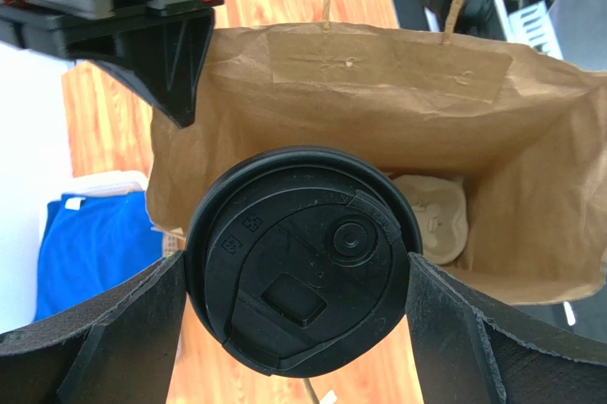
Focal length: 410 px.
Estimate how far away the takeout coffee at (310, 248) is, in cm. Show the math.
Physical size ≈ 8.1 cm
Endpoints: (218, 341), (383, 176)
Size in the image = √((383 − 218)² + (341 − 176)²) = 233 px
Distance from the camera = focal length × physical size / size in the image = 410 × 8.1 / 233 = 14.3 cm
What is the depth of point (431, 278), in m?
0.120
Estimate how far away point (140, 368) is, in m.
0.102
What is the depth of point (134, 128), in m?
0.775
